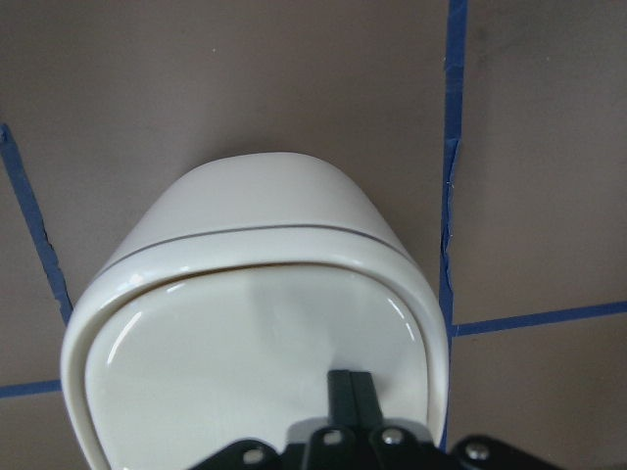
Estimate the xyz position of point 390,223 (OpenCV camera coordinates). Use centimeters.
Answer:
(4.4, -0.5, 27.9)

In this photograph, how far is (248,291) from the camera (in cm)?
13.6

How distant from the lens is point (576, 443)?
383 millimetres

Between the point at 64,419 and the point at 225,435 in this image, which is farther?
the point at 64,419

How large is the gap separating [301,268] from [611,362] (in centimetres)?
32.6

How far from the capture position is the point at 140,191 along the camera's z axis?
25.7 cm

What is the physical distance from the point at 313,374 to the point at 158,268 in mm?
61

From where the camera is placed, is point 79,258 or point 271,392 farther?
point 79,258

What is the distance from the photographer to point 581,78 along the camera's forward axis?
9.99 inches

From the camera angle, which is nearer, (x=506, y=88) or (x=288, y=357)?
(x=288, y=357)

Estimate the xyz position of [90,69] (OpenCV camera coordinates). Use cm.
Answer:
(-11.5, -8.2, 22.7)

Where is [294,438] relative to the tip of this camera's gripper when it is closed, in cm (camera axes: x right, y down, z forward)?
(-2.0, 1.3, 0.1)

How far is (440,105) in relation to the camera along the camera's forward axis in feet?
0.829

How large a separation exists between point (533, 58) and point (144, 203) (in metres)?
0.231

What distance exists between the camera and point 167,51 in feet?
0.746

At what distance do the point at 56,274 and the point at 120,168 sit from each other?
8.1cm

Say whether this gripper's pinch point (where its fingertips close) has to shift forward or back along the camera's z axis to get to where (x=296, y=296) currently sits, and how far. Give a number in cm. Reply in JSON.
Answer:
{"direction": "back", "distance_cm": 2.1}

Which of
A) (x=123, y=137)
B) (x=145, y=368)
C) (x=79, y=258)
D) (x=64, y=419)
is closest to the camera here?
(x=145, y=368)

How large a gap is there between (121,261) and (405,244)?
0.188 m

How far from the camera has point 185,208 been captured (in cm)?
17.2

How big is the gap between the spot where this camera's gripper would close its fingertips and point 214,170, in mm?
128

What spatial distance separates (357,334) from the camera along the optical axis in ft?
0.483

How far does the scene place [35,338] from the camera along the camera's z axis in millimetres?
290

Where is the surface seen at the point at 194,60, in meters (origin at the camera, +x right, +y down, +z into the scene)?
(-0.064, -0.088, 0.231)

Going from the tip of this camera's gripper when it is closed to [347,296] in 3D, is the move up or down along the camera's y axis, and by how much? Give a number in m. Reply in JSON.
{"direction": "up", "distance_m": 0.040}

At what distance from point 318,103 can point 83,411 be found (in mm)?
179

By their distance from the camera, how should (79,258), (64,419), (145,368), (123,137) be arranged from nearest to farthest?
(145,368) → (123,137) → (79,258) → (64,419)
